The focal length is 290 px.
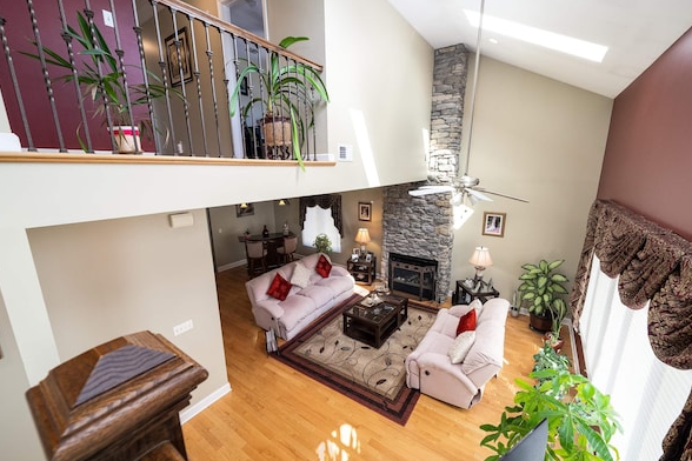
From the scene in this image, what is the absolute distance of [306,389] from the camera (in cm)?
366

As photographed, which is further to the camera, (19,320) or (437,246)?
(437,246)

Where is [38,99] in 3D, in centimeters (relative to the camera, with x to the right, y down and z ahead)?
(-262, -112, 253)

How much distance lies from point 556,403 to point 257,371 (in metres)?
3.47

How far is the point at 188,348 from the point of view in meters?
3.26

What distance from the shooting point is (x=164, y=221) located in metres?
2.88

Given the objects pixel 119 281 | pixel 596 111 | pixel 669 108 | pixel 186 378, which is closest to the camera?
pixel 186 378

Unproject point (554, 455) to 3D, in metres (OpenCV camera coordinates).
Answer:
(1.29, 1.40, 1.78)

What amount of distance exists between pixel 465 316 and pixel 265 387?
9.07ft

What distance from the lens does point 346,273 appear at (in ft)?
20.1

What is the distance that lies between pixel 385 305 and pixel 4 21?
15.6 feet

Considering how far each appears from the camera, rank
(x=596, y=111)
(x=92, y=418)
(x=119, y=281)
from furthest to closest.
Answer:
1. (x=596, y=111)
2. (x=119, y=281)
3. (x=92, y=418)

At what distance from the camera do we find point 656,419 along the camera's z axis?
69.4 inches

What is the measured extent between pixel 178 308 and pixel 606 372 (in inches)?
168

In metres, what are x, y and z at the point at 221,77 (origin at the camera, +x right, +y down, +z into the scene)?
(-1.76, -2.18, 4.17)

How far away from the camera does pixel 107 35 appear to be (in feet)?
9.84

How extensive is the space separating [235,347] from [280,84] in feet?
12.8

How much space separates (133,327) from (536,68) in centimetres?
598

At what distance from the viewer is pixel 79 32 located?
3.33 m

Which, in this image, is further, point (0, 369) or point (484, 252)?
point (484, 252)

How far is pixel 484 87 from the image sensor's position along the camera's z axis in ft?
16.1

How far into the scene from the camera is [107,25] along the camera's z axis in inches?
114
